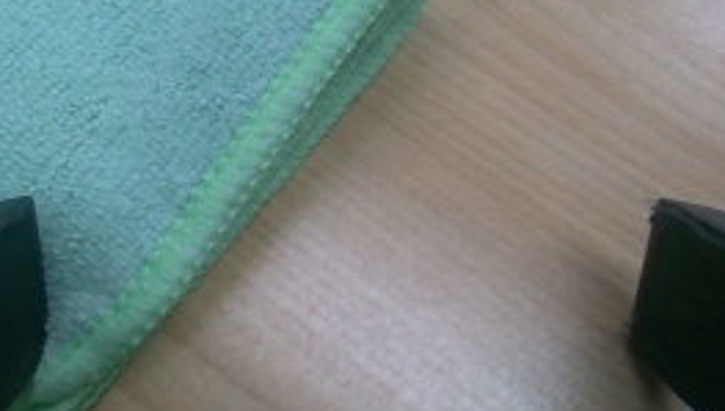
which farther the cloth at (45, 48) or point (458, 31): Point (458, 31)
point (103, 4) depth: 87 mm
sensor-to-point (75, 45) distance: 86 mm
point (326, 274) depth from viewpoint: 101 mm
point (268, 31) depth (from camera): 86 mm
